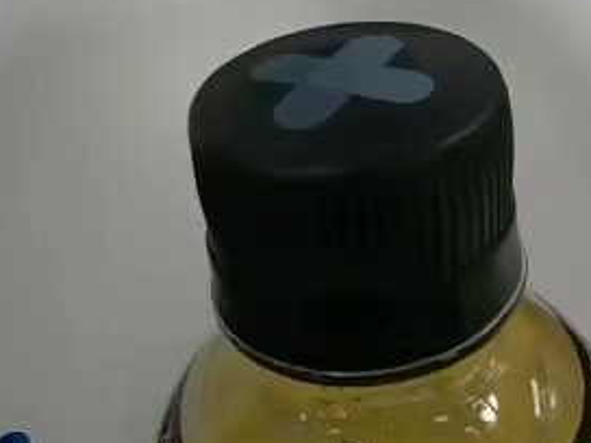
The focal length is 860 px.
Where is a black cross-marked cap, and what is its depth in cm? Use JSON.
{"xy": [359, 198], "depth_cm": 6.8}
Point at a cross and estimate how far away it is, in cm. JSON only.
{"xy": [316, 92], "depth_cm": 7.6}
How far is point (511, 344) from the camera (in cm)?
9.0
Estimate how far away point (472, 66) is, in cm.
7.8
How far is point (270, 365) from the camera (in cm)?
8.3
